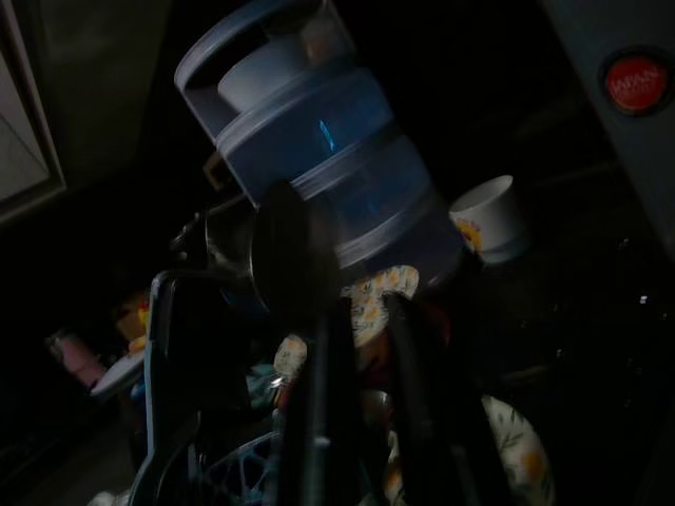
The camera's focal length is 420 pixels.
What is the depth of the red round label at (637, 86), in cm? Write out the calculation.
Actual size: about 3.4 cm
Endpoints: (637, 56), (637, 112)
Size in pixels = 112 - 56 = 56 px
Depth = focal length * actual size / size in pixels = 420 * 3.4 / 56 = 25.5 cm
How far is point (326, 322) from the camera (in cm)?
9.5
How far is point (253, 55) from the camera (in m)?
0.52
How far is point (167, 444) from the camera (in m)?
0.17
